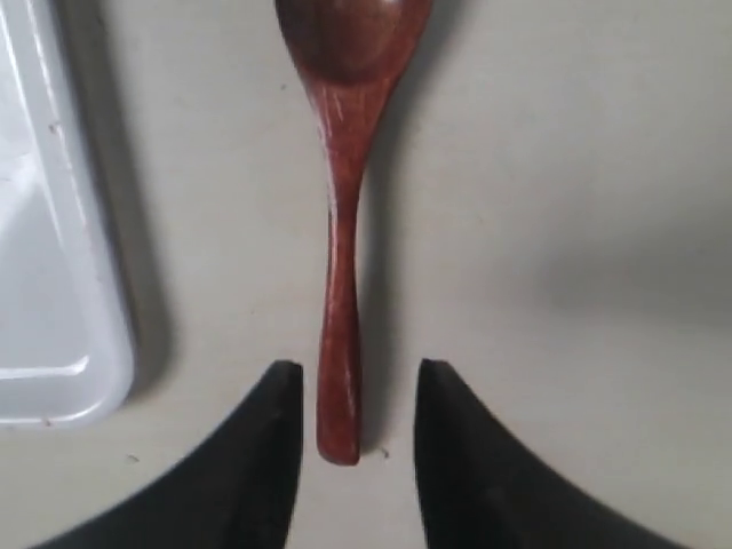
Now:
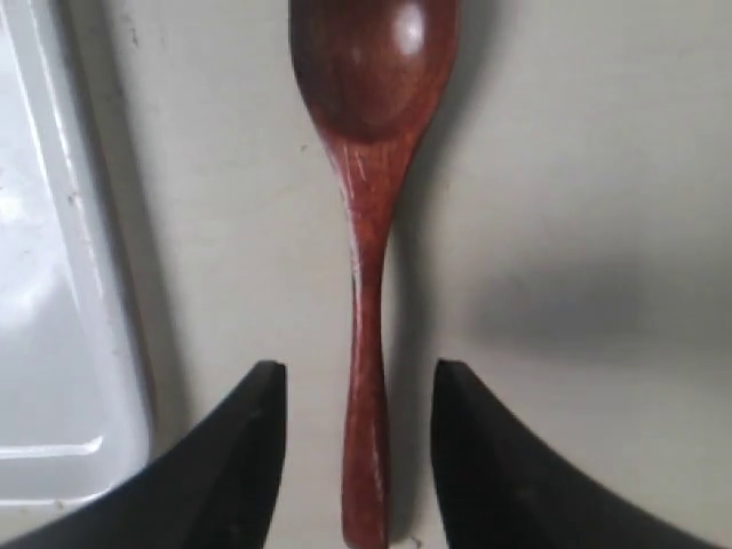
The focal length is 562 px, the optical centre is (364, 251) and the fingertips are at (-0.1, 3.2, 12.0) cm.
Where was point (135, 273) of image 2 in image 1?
[115, 201]
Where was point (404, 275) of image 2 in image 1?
[376, 210]
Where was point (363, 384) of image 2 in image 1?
[337, 310]
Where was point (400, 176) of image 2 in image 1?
[376, 118]
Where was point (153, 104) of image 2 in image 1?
[134, 36]
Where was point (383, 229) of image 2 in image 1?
[359, 167]
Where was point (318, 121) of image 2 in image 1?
[299, 62]
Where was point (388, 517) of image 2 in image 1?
[359, 432]
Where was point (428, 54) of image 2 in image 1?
[406, 1]
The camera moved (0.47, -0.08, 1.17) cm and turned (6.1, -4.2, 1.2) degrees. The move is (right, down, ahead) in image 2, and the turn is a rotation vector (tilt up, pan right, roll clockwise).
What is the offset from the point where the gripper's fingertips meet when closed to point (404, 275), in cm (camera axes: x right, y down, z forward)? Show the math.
Same point in image 1: (376, 210)
Lens distortion: small
With the camera's turn undone = (376, 210) rotated by (-6.1, 4.2, -1.2) degrees = (417, 269)
Parallax in x = 417 - 404 = 13 px
Pixels from centre = 417 - 364 = 53 px
Depth = (focal length * move right - pixels from centre * move ahead) / parallax = (562 * 0.47 - 53 * 1.17) / 13 = (264.14 - 62.01) / 13 = 202.13 / 13 = 15.5 cm
Right of the camera = (x - centre x) * depth / focal length = (404 - 364) * 15.5 / 562 = 1.1 cm
Down from the camera = (y - centre y) * depth / focal length = (275 - 251) * 15.5 / 562 = 0.7 cm
Offset = (right, down, depth) - fingertips = (1.1, 0.7, 15.5) - (-0.1, 3.2, 12.0) = (1.2, -2.5, 3.5) cm
Is that point where the fingertips would close? no
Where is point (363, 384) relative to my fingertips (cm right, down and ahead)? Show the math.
Same point in image 1: (337, 310)
Lens distortion: small
With the camera's turn undone = (337, 310) rotated by (-6.1, 4.2, -1.2) degrees = (380, 371)
Parallax in x = 380 - 363 = 17 px
Pixels from centre = 380 - 364 = 16 px
Depth = (focal length * move right - pixels from centre * move ahead) / parallax = (562 * 0.47 - 16 * 1.17) / 17 = (264.14 - 18.72) / 17 = 245.42 / 17 = 14.4 cm
Right of the camera = (x - centre x) * depth / focal length = (363 - 364) * 14.4 / 562 = 0.0 cm
Down from the camera = (y - centre y) * depth / focal length = (384 - 251) * 14.4 / 562 = 3.4 cm
Offset = (right, down, depth) - fingertips = (0.0, 3.4, 14.4) - (-0.1, 3.2, 12.0) = (0.1, 0.2, 2.4) cm
Is that point where the fingertips would close? no
